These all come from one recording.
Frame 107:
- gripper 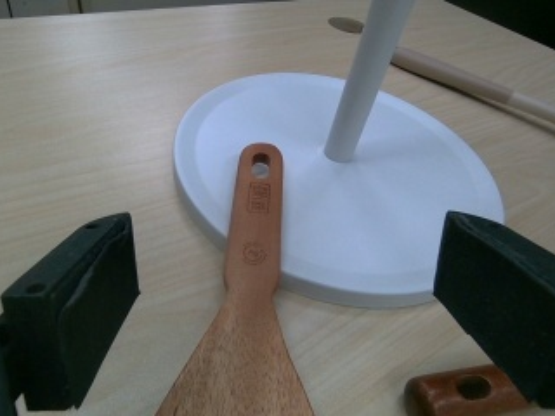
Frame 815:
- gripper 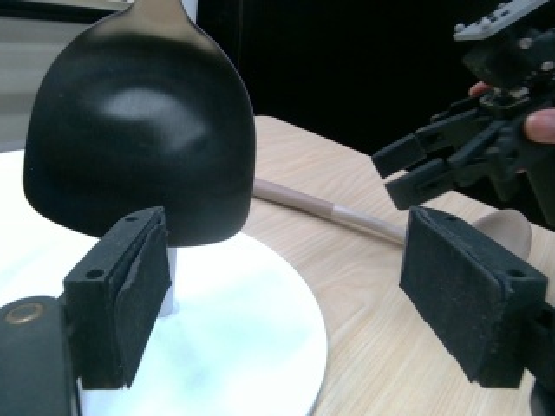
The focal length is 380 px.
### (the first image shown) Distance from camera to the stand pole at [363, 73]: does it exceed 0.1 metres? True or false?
True

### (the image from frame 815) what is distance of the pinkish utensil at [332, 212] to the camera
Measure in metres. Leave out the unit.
0.376

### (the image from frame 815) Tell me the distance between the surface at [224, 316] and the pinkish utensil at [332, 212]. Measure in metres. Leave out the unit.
0.180

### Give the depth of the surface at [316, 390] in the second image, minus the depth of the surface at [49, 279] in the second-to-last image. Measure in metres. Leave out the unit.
0.136

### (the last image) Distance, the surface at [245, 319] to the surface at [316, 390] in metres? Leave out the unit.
0.059

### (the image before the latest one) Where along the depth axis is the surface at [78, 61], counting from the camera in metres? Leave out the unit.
0.295

